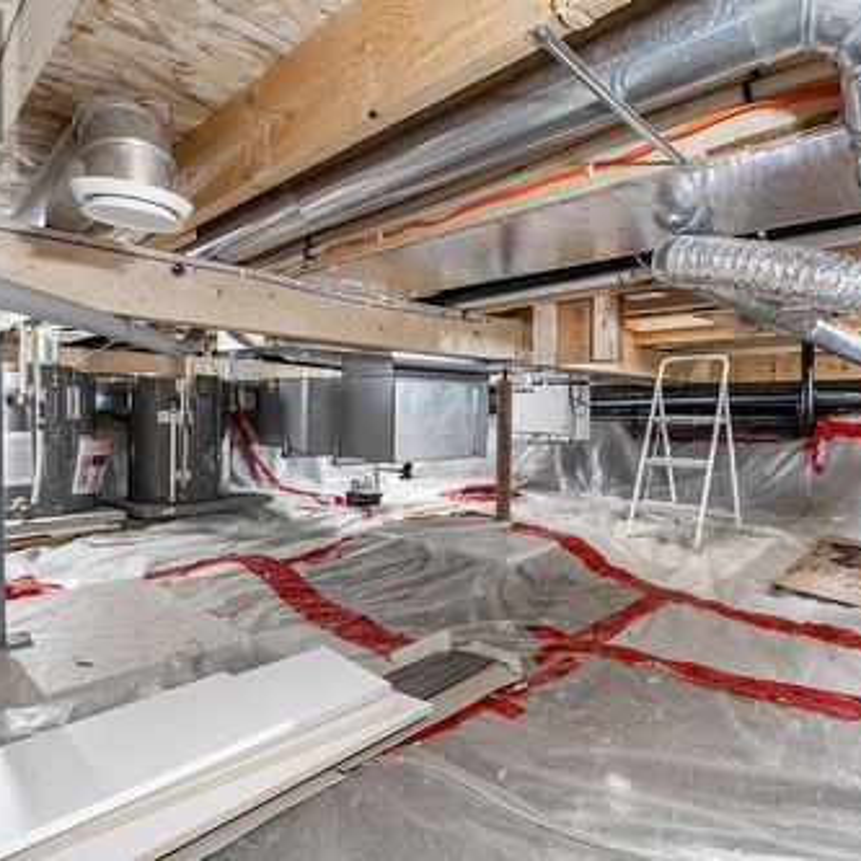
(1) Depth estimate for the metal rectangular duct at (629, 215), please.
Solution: The metal rectangular duct at (629, 215) sits about 2039 millimetres away.
